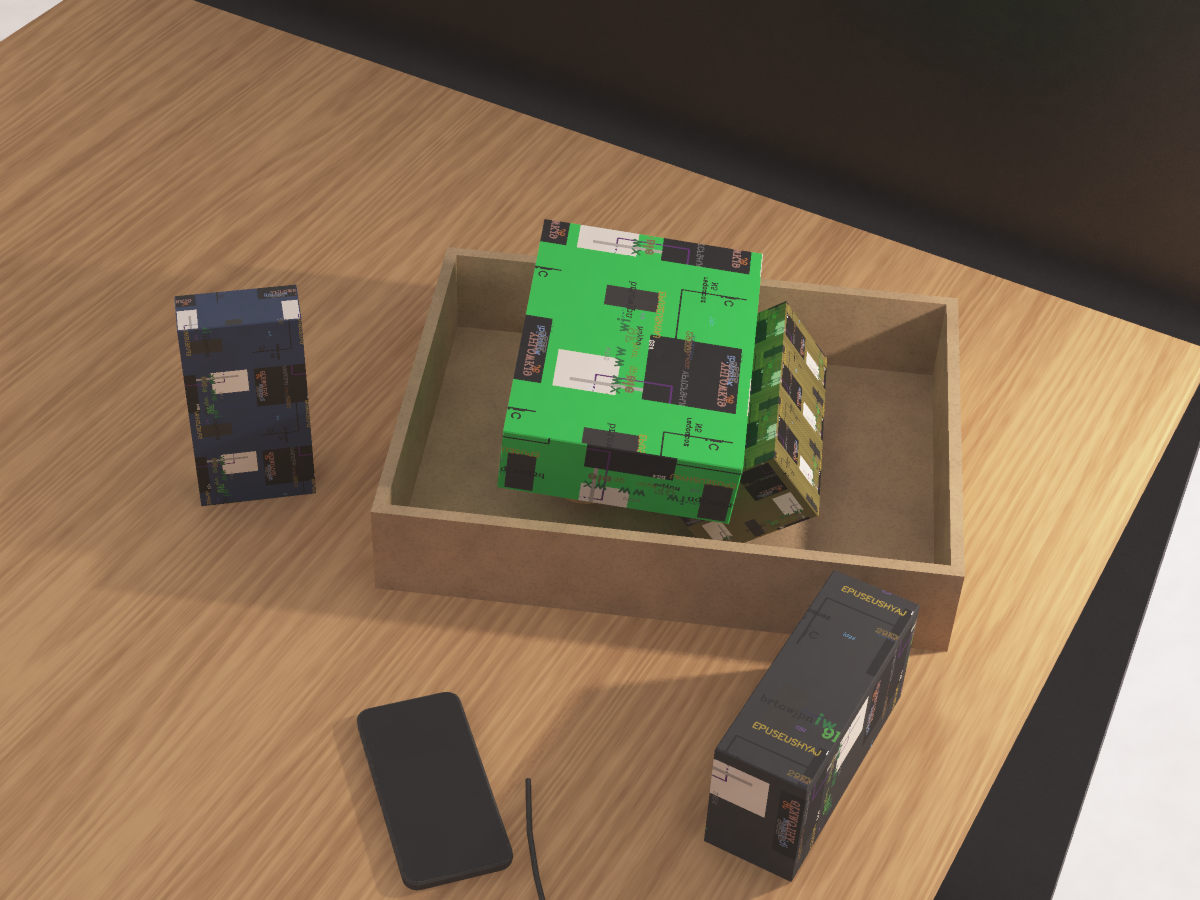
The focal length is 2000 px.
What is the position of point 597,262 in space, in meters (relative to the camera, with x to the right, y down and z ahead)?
(-0.002, -0.136, 1.447)

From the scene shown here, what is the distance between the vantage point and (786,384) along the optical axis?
56.17 inches

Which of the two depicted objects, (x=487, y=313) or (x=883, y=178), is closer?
(x=487, y=313)

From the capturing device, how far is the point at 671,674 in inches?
53.21

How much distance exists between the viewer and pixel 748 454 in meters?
1.38

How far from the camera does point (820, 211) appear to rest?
70.51 inches

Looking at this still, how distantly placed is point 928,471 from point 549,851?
44.9cm

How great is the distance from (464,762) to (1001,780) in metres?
1.00

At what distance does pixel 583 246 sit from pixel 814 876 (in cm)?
49.0

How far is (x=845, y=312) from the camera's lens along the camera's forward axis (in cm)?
155.5

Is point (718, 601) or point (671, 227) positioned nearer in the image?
point (718, 601)

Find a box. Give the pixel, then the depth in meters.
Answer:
(809,725), 1.204 meters

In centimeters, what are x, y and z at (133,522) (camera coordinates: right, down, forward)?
(-33.6, 5.2, 143.9)

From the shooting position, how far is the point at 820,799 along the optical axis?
1217 mm

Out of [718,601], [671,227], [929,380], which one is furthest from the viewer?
[671,227]

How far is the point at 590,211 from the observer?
173.7cm

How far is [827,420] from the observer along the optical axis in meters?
1.54

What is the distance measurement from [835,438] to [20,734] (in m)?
0.63
